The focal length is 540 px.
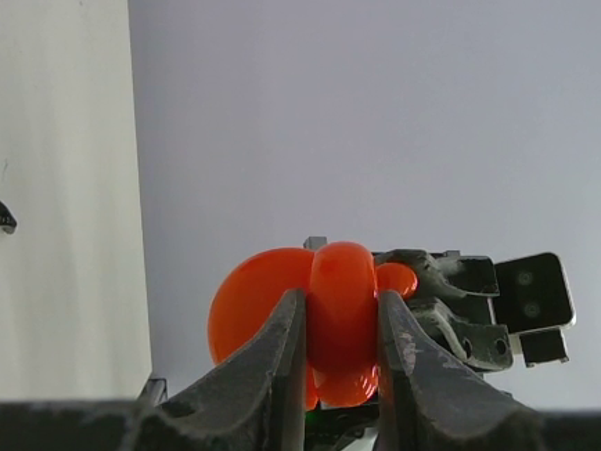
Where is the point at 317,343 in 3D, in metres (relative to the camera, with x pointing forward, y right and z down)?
(0.138, 0.005, 0.030)

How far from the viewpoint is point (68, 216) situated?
0.492 m

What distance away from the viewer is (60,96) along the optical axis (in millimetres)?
481

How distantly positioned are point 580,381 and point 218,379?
1014 mm

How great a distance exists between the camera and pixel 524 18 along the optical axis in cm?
80.1

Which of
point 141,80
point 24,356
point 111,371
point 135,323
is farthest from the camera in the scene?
point 141,80

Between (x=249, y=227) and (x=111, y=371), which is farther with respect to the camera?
(x=249, y=227)

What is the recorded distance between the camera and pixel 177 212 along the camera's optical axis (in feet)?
2.700

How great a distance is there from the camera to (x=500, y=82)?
0.816 meters

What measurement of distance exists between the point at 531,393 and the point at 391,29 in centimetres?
66.2

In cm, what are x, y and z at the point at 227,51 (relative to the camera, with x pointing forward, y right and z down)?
(78.6, -10.3, -24.9)

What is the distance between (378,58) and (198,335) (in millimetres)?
507

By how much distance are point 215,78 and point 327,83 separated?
16.2cm

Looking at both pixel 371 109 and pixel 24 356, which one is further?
pixel 371 109

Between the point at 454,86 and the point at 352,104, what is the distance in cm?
16.2

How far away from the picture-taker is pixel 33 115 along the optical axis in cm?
42.6

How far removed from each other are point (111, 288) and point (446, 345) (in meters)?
0.483

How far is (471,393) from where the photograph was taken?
7.7 centimetres

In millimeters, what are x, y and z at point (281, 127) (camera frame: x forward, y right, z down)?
(810, -26, -145)

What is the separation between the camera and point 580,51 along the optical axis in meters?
0.815

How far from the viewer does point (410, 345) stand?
0.100 metres

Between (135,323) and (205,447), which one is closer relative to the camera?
(205,447)

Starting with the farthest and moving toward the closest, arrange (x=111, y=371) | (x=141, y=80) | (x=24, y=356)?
1. (x=141, y=80)
2. (x=111, y=371)
3. (x=24, y=356)
